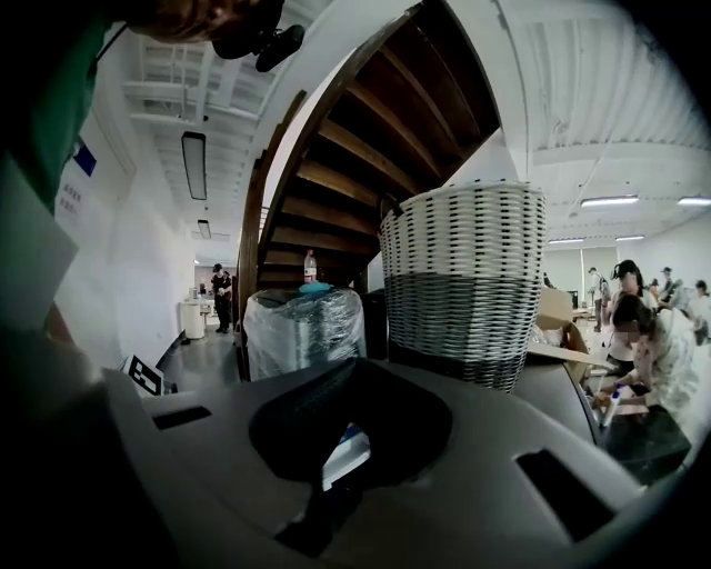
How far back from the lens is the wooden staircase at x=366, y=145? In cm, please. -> 95.4 centimetres
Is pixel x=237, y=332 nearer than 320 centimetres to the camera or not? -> Yes
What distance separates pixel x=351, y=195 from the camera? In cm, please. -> 119.3 centimetres
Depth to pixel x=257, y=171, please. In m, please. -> 1.345 metres
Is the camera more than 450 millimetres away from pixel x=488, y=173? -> Yes
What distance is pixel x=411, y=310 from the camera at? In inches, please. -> 12.3 inches
